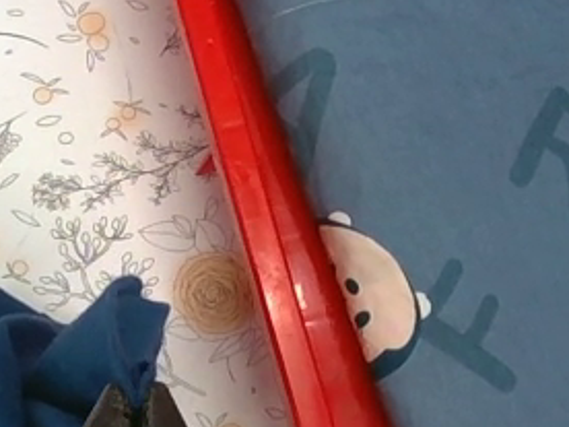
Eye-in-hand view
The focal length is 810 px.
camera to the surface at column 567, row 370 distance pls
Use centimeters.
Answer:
37.8cm
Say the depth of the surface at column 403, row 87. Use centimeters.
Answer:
37.9cm
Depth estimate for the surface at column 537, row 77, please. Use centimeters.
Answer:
40.8cm
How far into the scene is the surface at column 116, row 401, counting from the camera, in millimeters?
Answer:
129mm
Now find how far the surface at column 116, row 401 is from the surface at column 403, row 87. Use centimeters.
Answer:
27.6cm
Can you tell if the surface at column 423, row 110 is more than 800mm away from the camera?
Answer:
nope
